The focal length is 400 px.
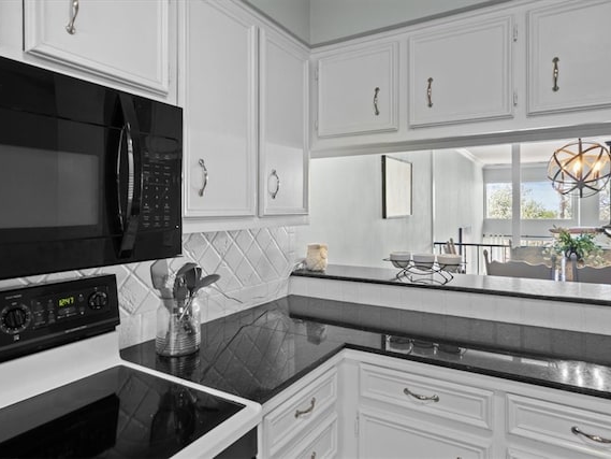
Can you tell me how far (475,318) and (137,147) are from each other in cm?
153

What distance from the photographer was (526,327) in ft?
5.40

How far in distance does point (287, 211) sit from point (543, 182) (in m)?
2.72

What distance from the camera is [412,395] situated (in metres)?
1.36

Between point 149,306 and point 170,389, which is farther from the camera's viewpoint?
point 149,306

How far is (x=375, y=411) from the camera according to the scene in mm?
1434

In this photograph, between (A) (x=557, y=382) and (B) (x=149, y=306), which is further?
(B) (x=149, y=306)

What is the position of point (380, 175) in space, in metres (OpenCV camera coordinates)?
(0.63, -0.45, 3.35)

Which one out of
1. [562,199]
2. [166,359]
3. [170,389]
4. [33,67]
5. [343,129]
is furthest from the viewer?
[562,199]

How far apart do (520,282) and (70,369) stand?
6.07 feet

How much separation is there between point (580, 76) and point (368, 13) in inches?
36.5

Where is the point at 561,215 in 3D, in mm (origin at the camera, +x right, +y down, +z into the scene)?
(2305, -126, 3556)

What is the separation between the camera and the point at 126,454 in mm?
783

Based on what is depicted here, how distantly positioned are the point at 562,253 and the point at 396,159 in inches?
61.3

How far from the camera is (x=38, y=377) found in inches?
40.3

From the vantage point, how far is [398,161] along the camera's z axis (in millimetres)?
3755

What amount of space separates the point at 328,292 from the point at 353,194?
100cm

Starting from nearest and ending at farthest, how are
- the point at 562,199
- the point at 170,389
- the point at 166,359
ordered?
the point at 170,389 → the point at 166,359 → the point at 562,199

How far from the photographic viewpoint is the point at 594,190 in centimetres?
257

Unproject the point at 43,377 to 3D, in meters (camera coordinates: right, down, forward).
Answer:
(-0.67, 0.38, 1.03)

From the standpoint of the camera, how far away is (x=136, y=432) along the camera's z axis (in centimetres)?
86

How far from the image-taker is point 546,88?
1494mm

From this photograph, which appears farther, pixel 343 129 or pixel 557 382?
pixel 343 129
